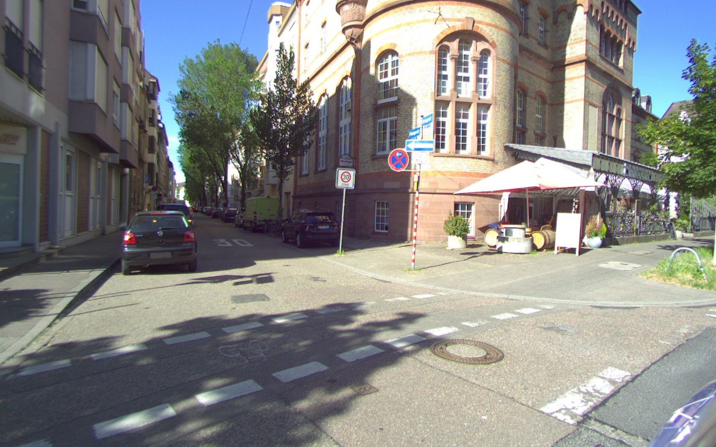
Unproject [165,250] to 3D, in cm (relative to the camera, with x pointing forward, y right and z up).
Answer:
(940, -443, -59)

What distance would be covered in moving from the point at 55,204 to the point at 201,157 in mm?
56102

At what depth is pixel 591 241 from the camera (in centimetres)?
1561

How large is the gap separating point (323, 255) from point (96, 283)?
710cm

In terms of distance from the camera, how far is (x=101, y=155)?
18.7 m

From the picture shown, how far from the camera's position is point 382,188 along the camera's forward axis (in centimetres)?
1910

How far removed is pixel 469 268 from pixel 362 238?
392 inches

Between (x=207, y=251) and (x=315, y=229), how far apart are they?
4.25 metres

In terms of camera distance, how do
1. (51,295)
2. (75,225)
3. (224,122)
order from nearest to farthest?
(51,295), (75,225), (224,122)

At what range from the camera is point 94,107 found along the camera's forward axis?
527 inches

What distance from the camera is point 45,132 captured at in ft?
37.4

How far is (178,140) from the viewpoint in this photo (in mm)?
34181

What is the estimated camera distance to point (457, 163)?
18.0m

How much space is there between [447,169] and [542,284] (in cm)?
984

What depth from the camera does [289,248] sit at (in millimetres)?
16591

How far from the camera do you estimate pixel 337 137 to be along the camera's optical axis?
81.5 feet

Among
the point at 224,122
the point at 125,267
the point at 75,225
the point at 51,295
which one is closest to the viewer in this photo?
the point at 51,295

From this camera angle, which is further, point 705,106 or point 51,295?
point 705,106

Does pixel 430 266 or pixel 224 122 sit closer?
pixel 430 266

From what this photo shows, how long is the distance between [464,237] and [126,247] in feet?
36.7

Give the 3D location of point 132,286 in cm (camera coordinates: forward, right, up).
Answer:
(790, -435, -117)

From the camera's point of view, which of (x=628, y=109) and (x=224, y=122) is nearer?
(x=628, y=109)

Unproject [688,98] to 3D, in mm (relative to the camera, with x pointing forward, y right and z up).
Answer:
(12981, 10745, 3922)
